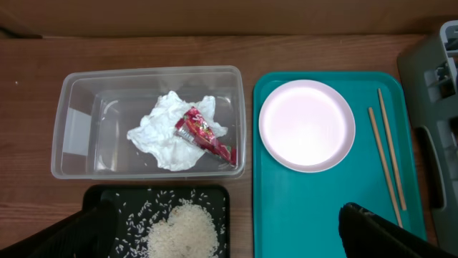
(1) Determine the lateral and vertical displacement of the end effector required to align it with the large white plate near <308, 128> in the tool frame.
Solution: The gripper should go 15.8 cm right and 13.4 cm down.
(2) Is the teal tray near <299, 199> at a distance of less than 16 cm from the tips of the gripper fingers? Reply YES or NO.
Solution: NO.
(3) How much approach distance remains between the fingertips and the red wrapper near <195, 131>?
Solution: Roughly 31.1 cm.
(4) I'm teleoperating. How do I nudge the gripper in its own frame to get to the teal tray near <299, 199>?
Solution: The hand-frame displacement from the fingertips to the teal tray near <299, 199> is 13.3 cm right, 24.3 cm down and 26.9 cm forward.
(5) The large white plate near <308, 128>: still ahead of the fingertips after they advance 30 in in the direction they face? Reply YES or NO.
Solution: NO.
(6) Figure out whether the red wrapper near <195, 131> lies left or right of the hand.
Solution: Left, as far as I can tell.
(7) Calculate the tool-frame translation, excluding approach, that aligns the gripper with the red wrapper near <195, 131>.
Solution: The in-plane displacement from the gripper axis to the red wrapper near <195, 131> amounts to 6.4 cm left and 11.9 cm down.
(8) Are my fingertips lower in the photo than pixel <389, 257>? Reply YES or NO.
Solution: NO.
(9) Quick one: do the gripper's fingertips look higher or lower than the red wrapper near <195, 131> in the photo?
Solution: The gripper's fingertips are lower in the photo.
